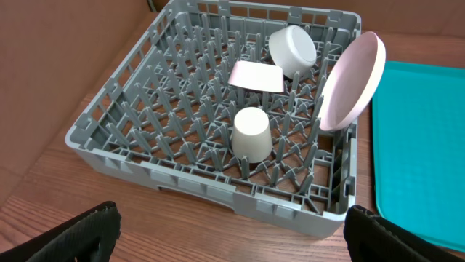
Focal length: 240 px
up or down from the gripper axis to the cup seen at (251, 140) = down
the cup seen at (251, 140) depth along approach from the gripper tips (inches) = 10.6
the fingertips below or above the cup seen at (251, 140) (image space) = below
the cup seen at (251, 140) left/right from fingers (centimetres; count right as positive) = +2.9
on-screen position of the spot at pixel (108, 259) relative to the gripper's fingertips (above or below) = below
